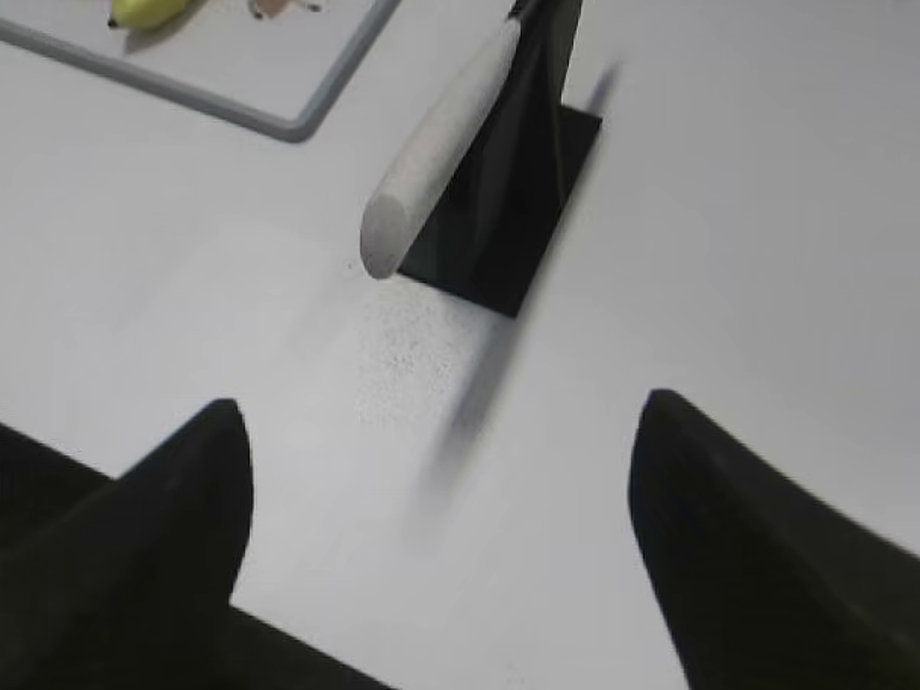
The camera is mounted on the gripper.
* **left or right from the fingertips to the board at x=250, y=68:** left
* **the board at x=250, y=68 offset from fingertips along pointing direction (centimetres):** 40.7
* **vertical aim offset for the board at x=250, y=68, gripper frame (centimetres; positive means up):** 0.9
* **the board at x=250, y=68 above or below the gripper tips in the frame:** above
